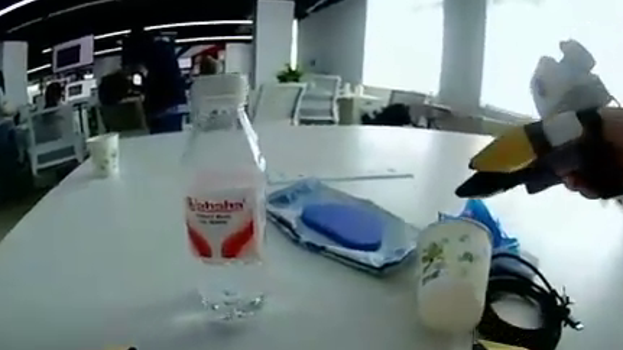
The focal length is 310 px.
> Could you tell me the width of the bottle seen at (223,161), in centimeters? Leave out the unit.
4.9
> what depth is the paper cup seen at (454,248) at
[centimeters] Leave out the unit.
21.5
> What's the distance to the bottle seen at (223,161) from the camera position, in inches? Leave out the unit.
6.7
